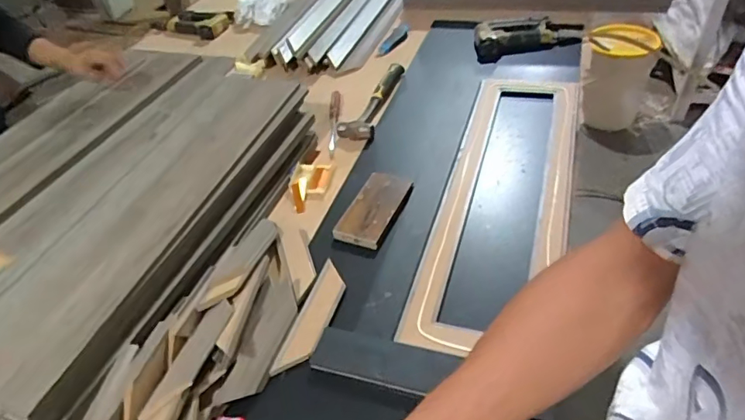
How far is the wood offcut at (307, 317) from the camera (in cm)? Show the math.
Opposite edges: (331, 261), (270, 376)
True size ≈ 17.6 cm
Size in pixels = sqrt((331 - 270)^2 + (376 - 261)^2) = 130 px
Focal length ≈ 510 px
Depth = focal length * true size / size in pixels = 510 * 17.6 / 130 = 69.0 cm
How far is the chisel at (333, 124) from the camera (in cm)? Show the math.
Opposite edges: (336, 90), (331, 159)
True size ≈ 14.3 cm
Size in pixels = sqrt((336 - 331)^2 + (159 - 90)^2) = 69 px
Depth = focal length * true size / size in pixels = 510 * 14.3 / 69 = 105.7 cm
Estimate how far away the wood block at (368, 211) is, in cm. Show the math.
Opposite edges: (394, 175), (351, 244)
True size ≈ 13.3 cm
Size in pixels = sqrt((394 - 351)^2 + (244 - 175)^2) = 81 px
Depth = focal length * true size / size in pixels = 510 * 13.3 / 81 = 83.7 cm
